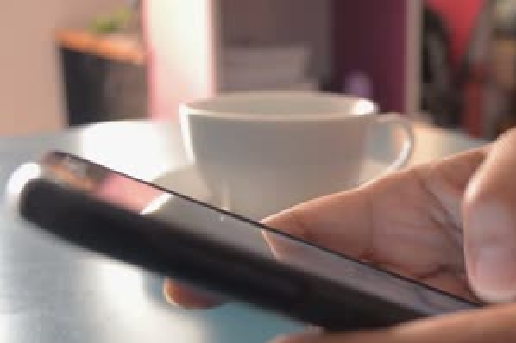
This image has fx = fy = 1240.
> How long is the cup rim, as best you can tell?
8.9 cm.
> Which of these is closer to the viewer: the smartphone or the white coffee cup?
The smartphone.
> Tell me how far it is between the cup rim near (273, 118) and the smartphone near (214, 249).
24.9 cm.
